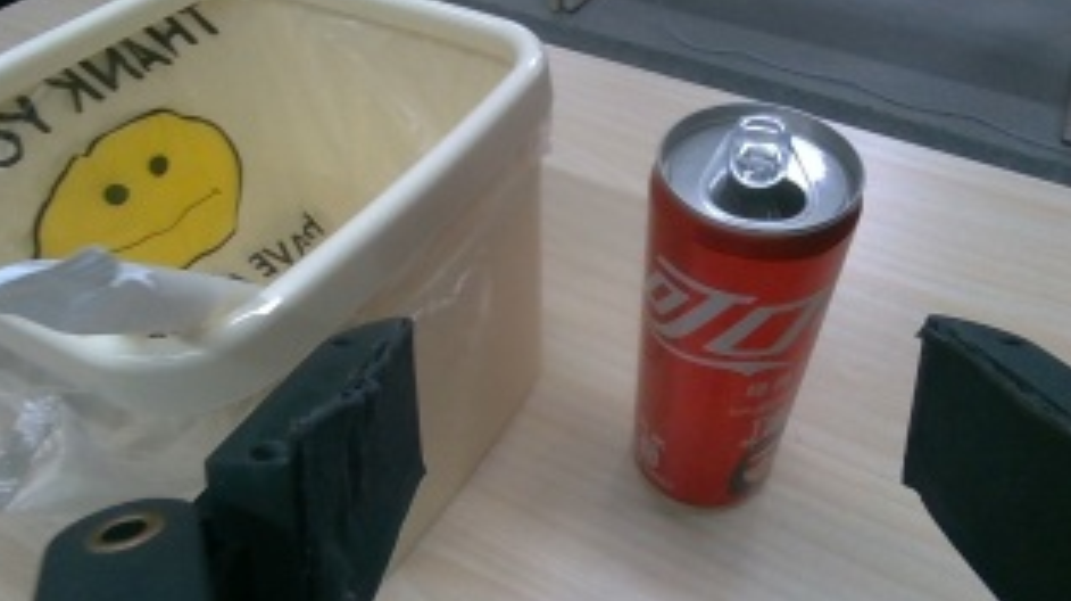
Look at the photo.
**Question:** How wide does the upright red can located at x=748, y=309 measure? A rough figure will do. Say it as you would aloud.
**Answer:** five centimetres

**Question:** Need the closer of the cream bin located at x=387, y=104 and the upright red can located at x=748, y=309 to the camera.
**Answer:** the upright red can

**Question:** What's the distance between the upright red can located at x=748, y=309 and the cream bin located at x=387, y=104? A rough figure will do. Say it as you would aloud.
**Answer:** seventeen centimetres

